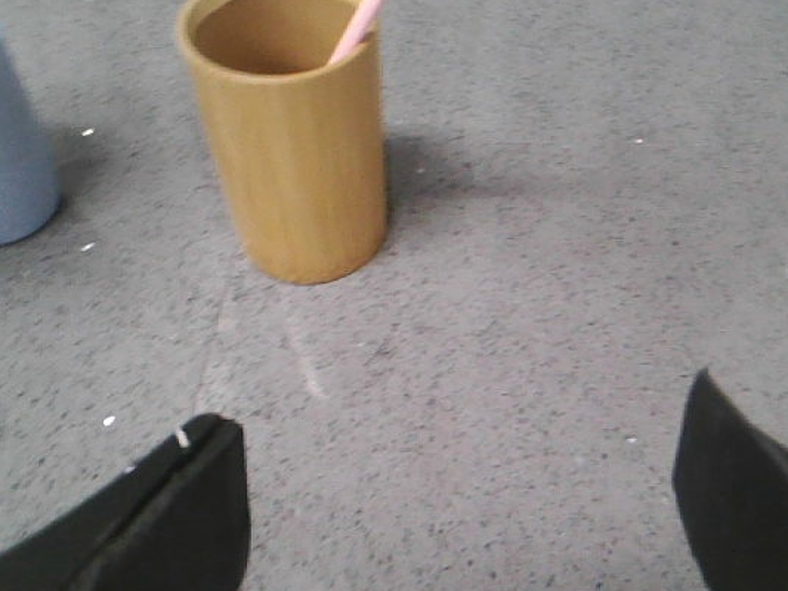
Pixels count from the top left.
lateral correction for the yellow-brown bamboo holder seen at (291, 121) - left
